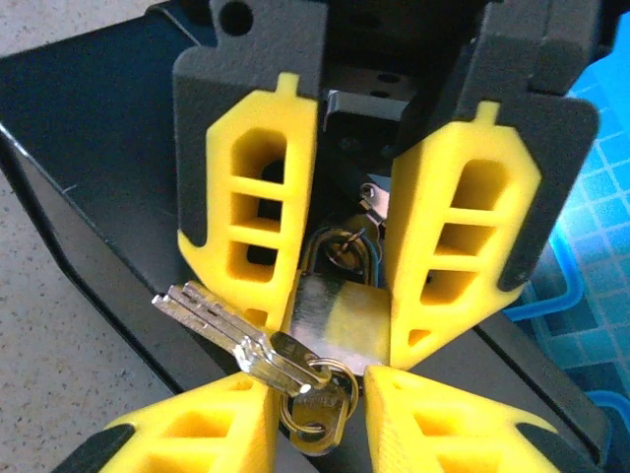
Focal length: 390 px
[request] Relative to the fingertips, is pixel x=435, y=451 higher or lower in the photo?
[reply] Lower
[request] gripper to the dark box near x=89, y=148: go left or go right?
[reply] Left
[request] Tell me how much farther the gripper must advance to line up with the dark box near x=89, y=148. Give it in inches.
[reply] 1.8 in
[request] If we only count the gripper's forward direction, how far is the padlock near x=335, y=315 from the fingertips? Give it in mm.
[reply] 6 mm
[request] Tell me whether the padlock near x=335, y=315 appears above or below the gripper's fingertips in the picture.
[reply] Above
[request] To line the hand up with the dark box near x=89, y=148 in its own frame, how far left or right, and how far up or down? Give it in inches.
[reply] Left: 2.8 in, up: 1.8 in
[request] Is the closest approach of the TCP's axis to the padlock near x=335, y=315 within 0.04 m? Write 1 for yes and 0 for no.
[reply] 1
